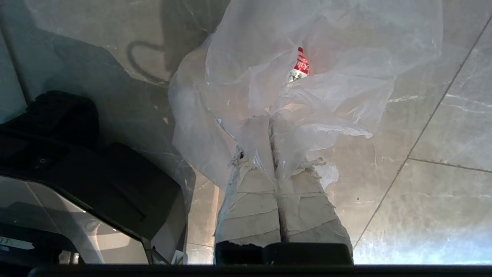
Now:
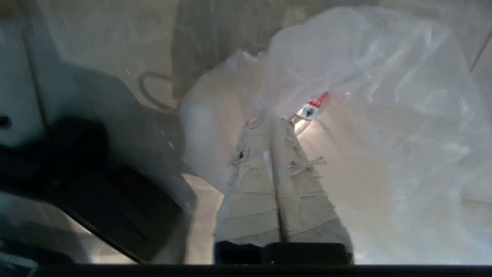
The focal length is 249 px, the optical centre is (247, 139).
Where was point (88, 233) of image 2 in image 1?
[83, 212]
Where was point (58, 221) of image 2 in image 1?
[50, 201]
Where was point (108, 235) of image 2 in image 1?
[105, 214]
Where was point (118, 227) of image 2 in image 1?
[115, 206]
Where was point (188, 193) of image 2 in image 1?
[185, 170]
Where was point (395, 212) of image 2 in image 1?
[395, 183]
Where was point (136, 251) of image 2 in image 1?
[136, 229]
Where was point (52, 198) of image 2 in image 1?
[41, 177]
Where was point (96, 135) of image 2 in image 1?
[84, 111]
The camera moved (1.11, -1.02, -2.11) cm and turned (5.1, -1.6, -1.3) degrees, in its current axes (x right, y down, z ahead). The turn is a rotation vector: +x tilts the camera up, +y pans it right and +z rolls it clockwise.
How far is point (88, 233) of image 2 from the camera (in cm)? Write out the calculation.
Match in image 1: (83, 212)
Lens distortion: small
Without the rotation = (83, 212) rotated by (-5.1, 1.6, 1.3) degrees = (86, 231)
Disparity in x = 86 - 88 = -2 px, too small to triangulate
Depth ~ 33.1 cm
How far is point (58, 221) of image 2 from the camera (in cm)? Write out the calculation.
Match in image 1: (50, 201)
Lens distortion: small
Without the rotation = (50, 201) rotated by (-5.1, 1.6, 1.3) degrees = (55, 219)
Disparity in x = 55 - 58 = -3 px, too small to triangulate
Depth ~ 32.4 cm
